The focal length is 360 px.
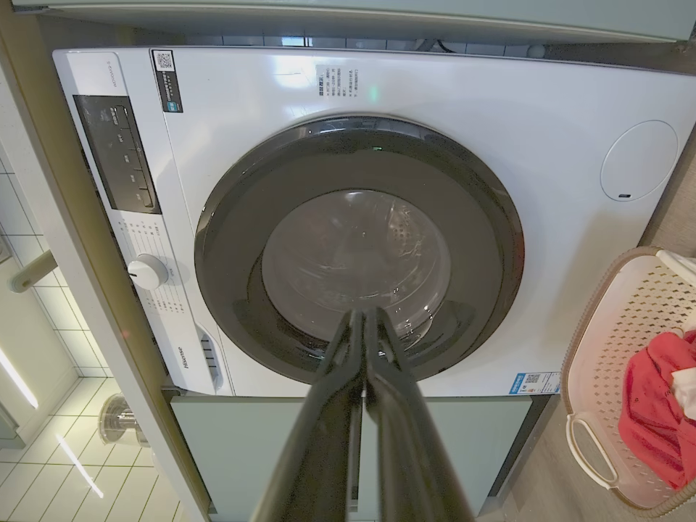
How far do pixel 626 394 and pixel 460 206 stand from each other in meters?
0.339

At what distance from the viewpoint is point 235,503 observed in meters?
0.931

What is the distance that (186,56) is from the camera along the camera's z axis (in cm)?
41.2

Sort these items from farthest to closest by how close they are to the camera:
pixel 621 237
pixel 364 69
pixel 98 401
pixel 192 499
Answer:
pixel 98 401 > pixel 192 499 > pixel 621 237 > pixel 364 69

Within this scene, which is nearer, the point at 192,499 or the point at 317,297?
the point at 317,297

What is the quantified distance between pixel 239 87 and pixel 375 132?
0.169 metres

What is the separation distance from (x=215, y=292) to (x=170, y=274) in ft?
0.303

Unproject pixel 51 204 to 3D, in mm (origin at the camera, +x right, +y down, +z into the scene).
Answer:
(-418, -80, 505)

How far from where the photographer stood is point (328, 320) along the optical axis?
2.077 ft

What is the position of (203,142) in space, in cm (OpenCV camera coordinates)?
(-18.5, -15.2, 46.0)

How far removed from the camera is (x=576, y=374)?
527mm

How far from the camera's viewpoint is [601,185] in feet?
1.598

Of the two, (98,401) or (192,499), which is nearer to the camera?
(192,499)

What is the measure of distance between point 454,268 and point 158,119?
1.486 feet

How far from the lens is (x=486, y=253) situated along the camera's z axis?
1.639ft

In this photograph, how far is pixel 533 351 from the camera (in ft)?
2.169

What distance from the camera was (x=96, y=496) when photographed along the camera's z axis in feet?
3.437

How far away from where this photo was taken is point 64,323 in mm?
1328

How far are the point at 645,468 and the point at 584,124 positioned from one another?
453 mm

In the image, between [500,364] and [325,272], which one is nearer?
[325,272]

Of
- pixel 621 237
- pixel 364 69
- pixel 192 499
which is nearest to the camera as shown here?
pixel 364 69

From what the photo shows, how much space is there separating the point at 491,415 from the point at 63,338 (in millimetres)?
1519

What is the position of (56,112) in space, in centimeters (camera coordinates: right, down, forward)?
(-38.2, -19.5, 46.7)
